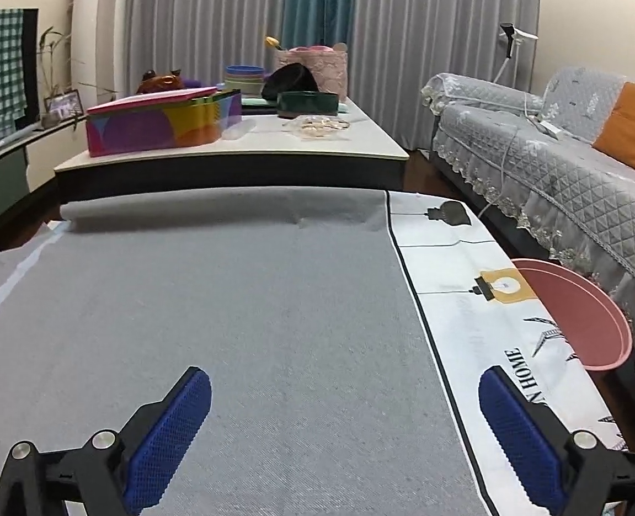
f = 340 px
What is the Euclidean distance between the spot at (88,275) and the spot at (80,186)?
A. 0.140 meters B. 0.215 meters
B.
Who is nearer to the camera, the spot at (88,275) or the spot at (353,58)?
A. the spot at (88,275) B. the spot at (353,58)
A.
What's the distance to the spot at (167,53) from the camera position?
A. 1.087 meters B. 1.871 meters
B.
For this image, determine the depth of the spot at (80,186).
A. 0.466 meters B. 0.081 meters C. 0.145 meters D. 0.260 meters
A.
